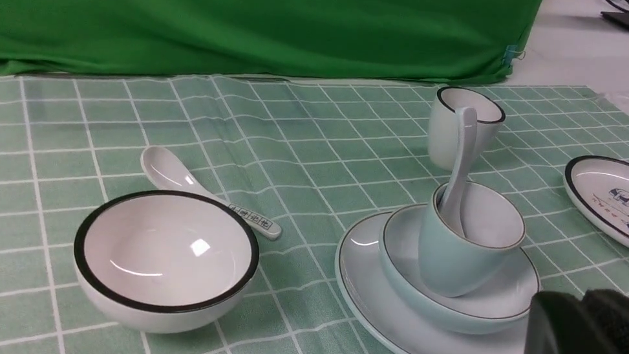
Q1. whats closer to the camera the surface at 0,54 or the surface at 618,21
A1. The surface at 0,54

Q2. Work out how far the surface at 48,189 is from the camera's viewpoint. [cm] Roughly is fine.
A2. 48 centimetres

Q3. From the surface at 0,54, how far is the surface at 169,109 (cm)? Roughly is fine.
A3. 17 centimetres

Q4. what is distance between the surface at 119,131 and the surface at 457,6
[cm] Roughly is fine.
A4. 47 centimetres

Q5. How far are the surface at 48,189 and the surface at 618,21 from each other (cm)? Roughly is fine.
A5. 137 centimetres

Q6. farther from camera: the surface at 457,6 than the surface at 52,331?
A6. Yes

